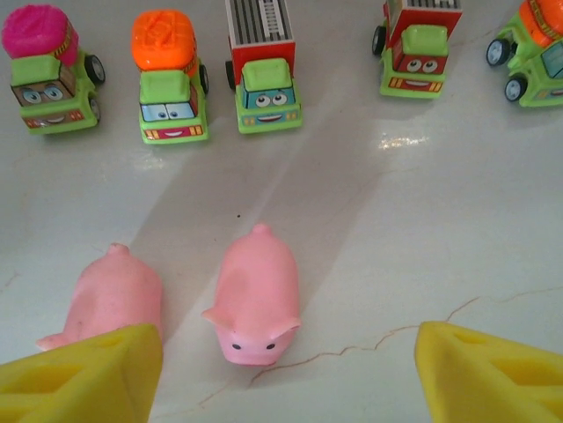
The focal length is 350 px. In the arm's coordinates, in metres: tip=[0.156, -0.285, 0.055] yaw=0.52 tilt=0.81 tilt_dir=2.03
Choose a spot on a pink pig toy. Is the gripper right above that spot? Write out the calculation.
Pink pig toy: pixel (252, 315)
Going straight down, the gripper lands at: (284, 340)
Offset right in the image ≈ -0.010 m
Offset up in the image ≈ 0.008 m
Image right, in the arm's axes = (cos(yaw), sin(yaw)) = (cos(0.52), sin(0.52)) = (0.868, 0.497)
Image up, in the arm's axes = (-sin(yaw), cos(yaw)) = (-0.497, 0.868)
Move = offset right × image right + offset up × image up = -0.010 × (0.868, 0.497) + 0.008 × (-0.497, 0.868) = (-0.013, 0.002) m
Target = tip + move = (0.156, -0.285) + (-0.013, 0.002) = (0.143, -0.283) m
Distance to move = √((-0.013)² + 0.002²) = 0.013 m
Lined up (within 0.02 m)? 0.013 < 0.02, so yes
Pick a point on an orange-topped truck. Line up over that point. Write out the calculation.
Orange-topped truck: pixel (174, 83)
Going straight down, the gripper lands at: (284, 340)
Offset right in the image ≈ -0.043 m
Offset up in the image ≈ 0.097 m
Image right, in the arm's axes = (cos(yaw), sin(yaw)) = (cos(0.52), sin(0.52)) = (0.868, 0.497)
Image up, in the arm's axes = (-sin(yaw), cos(yaw)) = (-0.497, 0.868)
Move = offset right × image right + offset up × image up = -0.043 × (0.868, 0.497) + 0.097 × (-0.497, 0.868) = (-0.086, 0.063) m
Target = tip + move = (0.156, -0.285) + (-0.086, 0.063) = (0.070, -0.222) m
Distance to move = √((-0.086)² + 0.063²) = 0.107 m
Lined up before moving (within 0.02 m)? 0.107 ≥ 0.02, so no
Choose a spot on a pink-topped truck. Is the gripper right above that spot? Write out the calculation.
Pink-topped truck: pixel (55, 77)
Going straight down, the gripper lands at: (284, 340)
Offset right in the image ≈ -0.092 m
Offset up in the image ≈ 0.102 m
Image right, in the arm's axes = (cos(yaw), sin(yaw)) = (cos(0.52), sin(0.52)) = (0.868, 0.497)
Image up, in the arm's axes = (-sin(yaw), cos(yaw)) = (-0.497, 0.868)
Move = offset right × image right + offset up × image up = -0.092 × (0.868, 0.497) + 0.102 × (-0.497, 0.868) = (-0.131, 0.043) m
Target = tip + move = (0.156, -0.285) + (-0.131, 0.043) = (0.025, -0.242) m
Distance to move = √((-0.131)² + 0.043²) = 0.138 m
Lined up (within 0.02 m)? 0.138 ≥ 0.02, so no
